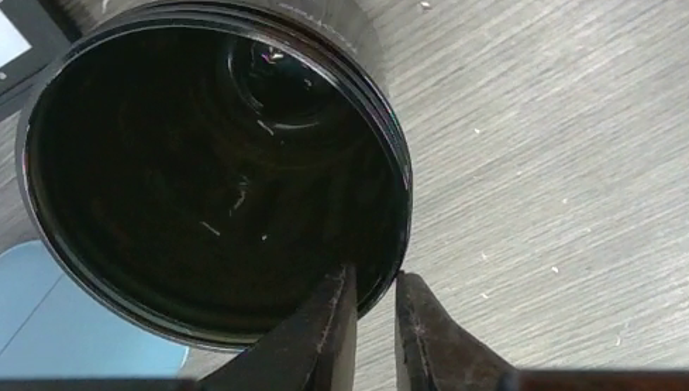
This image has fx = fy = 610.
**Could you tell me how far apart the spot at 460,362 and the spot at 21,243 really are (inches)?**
About 10.8 in

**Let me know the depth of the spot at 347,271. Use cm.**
About 13.5 cm

